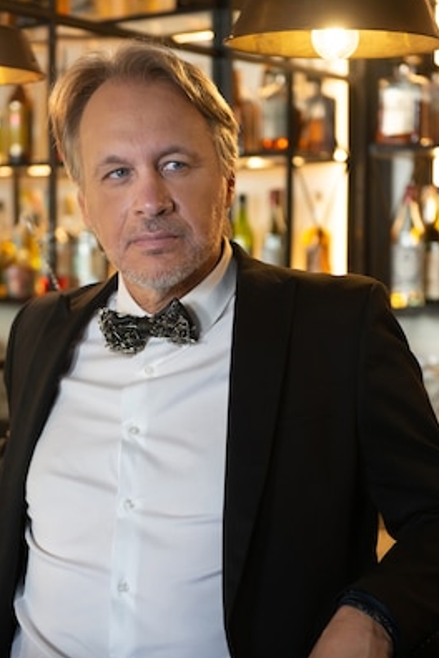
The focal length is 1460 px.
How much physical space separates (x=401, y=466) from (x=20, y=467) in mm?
501

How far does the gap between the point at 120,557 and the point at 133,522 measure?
44 mm

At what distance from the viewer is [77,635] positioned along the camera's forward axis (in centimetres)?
172

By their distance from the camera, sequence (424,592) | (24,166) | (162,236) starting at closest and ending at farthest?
(424,592)
(162,236)
(24,166)

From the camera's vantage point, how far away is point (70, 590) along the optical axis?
1734 mm

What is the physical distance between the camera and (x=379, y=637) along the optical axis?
148cm

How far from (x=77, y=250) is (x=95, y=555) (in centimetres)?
331

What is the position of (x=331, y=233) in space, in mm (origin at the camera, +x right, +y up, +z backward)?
(390, 332, -5072)

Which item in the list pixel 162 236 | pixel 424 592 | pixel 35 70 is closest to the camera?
pixel 424 592

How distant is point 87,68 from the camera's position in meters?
1.93

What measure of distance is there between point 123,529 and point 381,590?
1.16ft

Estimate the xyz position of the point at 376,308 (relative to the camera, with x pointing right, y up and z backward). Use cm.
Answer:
(19, 3, -177)

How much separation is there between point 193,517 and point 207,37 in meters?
3.49

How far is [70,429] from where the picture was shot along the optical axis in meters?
1.85

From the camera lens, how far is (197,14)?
4.86 meters

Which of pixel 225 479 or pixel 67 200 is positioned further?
pixel 67 200

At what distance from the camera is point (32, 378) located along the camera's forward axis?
1941mm

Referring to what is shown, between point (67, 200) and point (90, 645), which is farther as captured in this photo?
point (67, 200)

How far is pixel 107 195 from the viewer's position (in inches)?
75.1

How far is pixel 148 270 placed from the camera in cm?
188

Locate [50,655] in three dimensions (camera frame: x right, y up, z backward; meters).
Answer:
(-0.20, -0.39, -1.74)

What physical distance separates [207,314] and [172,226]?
12 centimetres

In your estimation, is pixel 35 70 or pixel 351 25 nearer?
pixel 351 25
